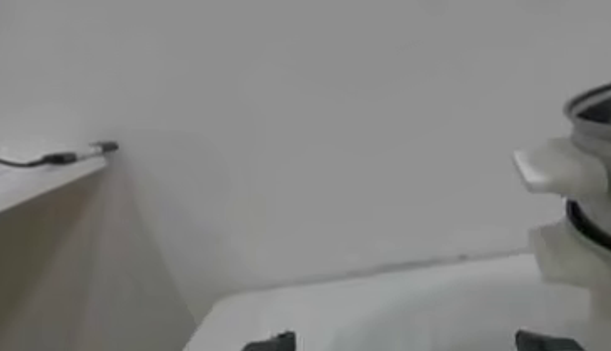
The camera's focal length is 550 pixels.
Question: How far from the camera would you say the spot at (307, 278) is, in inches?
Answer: I'd say 28.4 in.

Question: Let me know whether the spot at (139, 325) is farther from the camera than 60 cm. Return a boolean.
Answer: true

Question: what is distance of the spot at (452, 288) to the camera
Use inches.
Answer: About 24.1 in.

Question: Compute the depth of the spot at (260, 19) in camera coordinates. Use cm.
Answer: I'd say 65.7 cm.

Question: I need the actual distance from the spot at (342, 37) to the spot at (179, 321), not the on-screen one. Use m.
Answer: I'd say 0.437 m.

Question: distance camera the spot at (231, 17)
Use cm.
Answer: Maybe 66.3 cm.

